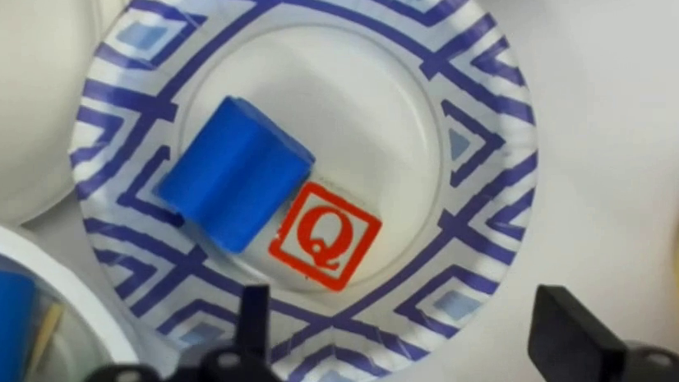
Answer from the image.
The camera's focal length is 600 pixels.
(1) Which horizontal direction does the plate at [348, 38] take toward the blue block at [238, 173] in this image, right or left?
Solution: Left
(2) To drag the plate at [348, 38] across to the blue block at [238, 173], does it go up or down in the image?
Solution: Down
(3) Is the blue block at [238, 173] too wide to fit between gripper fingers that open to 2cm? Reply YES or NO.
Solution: YES
